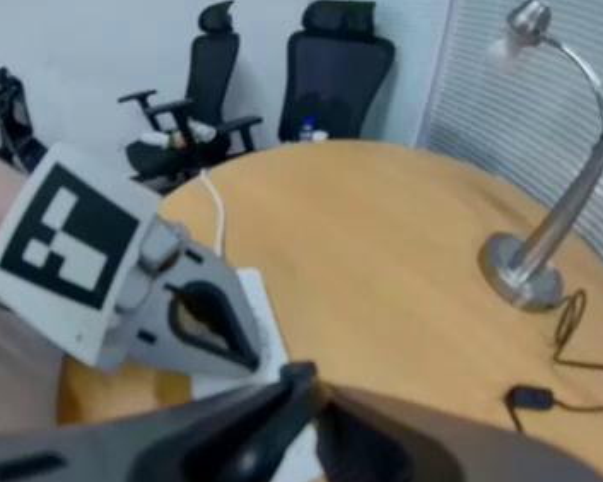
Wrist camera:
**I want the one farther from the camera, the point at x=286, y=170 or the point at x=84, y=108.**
The point at x=84, y=108.

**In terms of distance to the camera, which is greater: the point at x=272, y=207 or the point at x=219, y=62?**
The point at x=219, y=62.

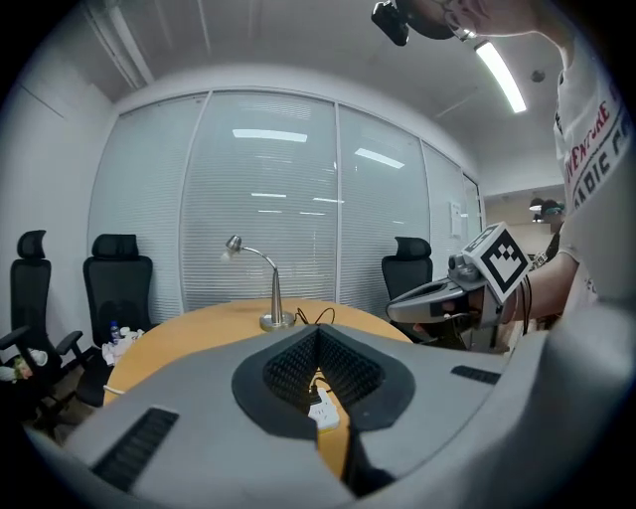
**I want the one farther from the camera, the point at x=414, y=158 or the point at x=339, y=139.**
The point at x=414, y=158.

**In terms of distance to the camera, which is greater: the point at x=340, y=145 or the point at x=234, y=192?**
The point at x=340, y=145.

